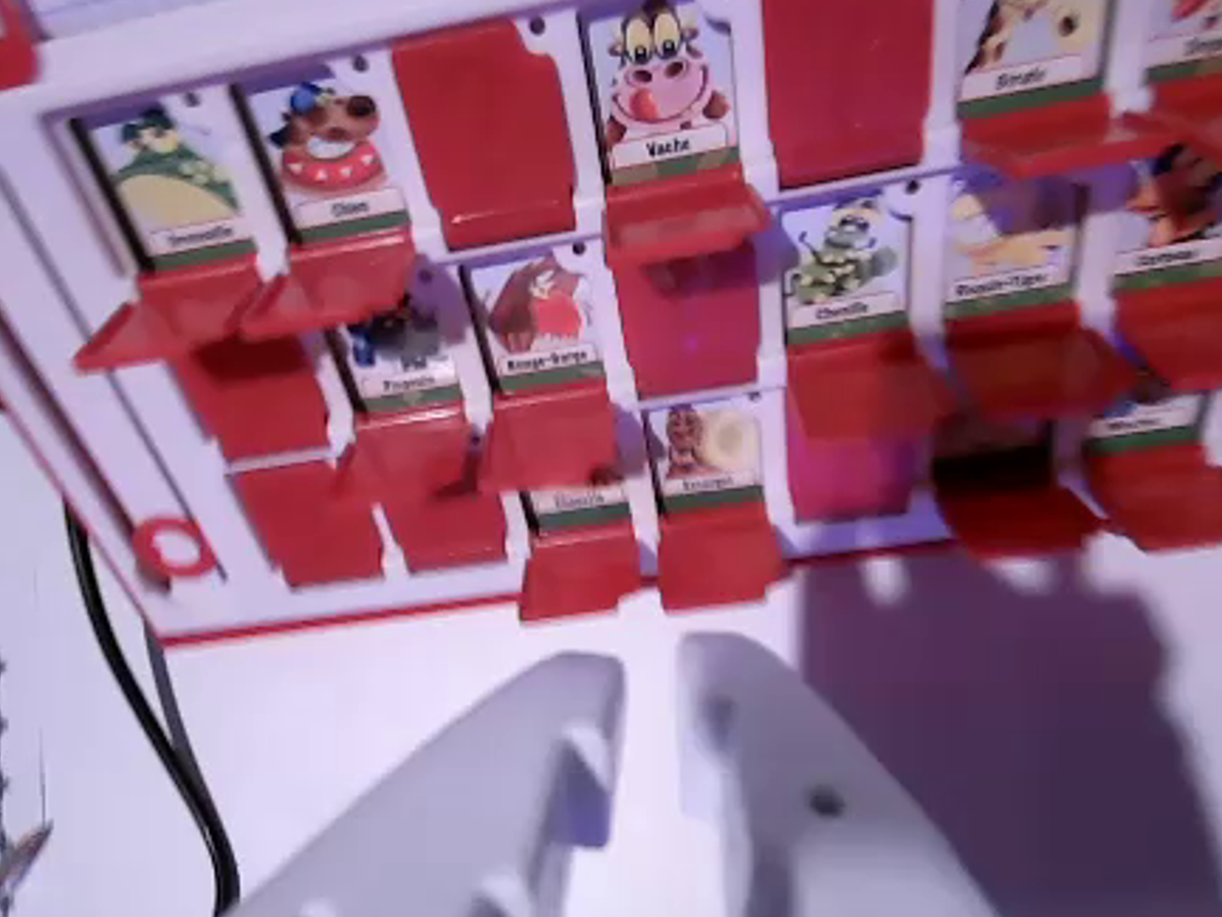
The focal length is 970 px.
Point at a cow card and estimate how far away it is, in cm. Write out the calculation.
Position in the image: (658, 57)
Opposite edges: (596, 94), (733, 72)
Size in pixels = sqrt((733 - 596)^2 + (94 - 72)^2) = 139 px
Physical size: about 2.4 cm
Depth = focal length * physical size / size in pixels = 970 * 2.4 / 139 = 16.7 cm
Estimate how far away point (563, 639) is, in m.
0.249
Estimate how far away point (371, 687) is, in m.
0.256
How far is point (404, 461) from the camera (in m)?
0.200
